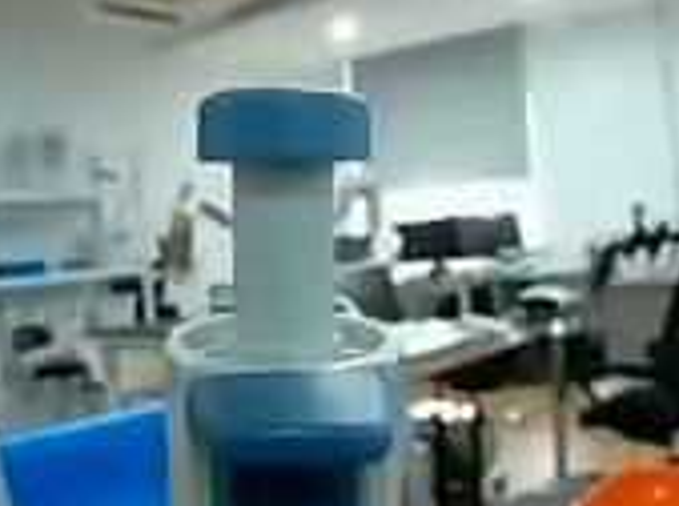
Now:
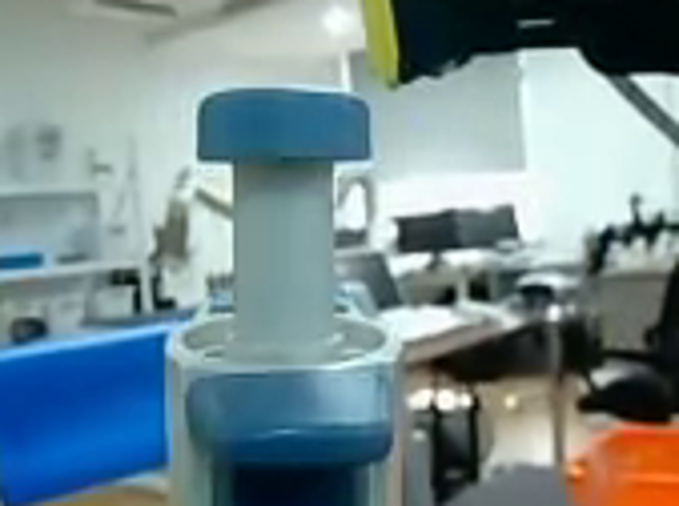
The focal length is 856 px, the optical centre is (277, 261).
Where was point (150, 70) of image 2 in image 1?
[154, 77]
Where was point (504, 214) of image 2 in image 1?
[506, 221]
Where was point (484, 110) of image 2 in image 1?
[488, 118]
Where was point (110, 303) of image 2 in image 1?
[112, 311]
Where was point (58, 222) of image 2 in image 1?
[61, 229]
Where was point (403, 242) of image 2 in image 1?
[406, 251]
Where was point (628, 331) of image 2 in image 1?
[631, 344]
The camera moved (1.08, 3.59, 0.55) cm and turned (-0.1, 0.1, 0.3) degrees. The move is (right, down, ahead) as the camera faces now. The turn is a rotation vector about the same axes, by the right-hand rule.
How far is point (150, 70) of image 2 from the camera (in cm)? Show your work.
Same point in image 1: (154, 77)
Lens distortion: small
Corrected for the turn = (154, 77) rotated by (0.1, -0.1, -0.3) degrees = (151, 76)
Shift in y = 76 - 70 = 6 px, too small to triangulate
Depth ≈ 578.1 cm
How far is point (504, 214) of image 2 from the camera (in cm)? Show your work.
Same point in image 1: (506, 221)
Lens distortion: small
Corrected for the turn = (506, 221) rotated by (0.1, -0.1, -0.3) degrees = (504, 218)
Shift in y = 218 - 214 = 4 px, too small to triangulate
Depth ≈ 587.7 cm
